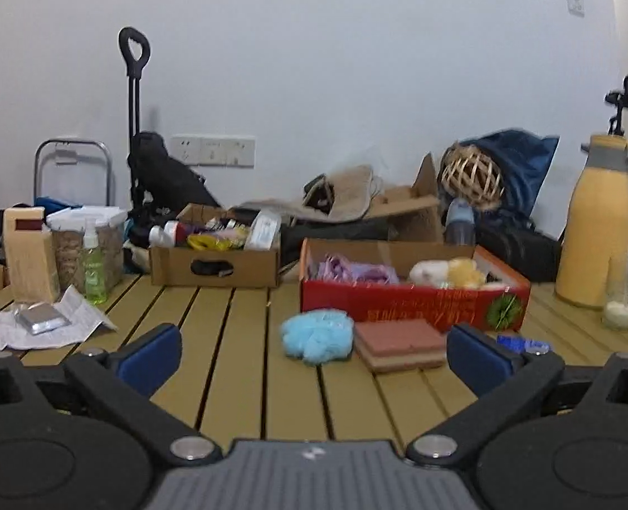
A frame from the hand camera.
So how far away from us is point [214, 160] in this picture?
About 120.9cm.
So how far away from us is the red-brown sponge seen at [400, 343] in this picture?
About 45.7cm.
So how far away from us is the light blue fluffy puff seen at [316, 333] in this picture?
About 47.1cm.
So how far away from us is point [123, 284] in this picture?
About 65.3cm.
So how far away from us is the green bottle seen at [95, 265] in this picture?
About 56.0cm.
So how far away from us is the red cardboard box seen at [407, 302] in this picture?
About 53.1cm.
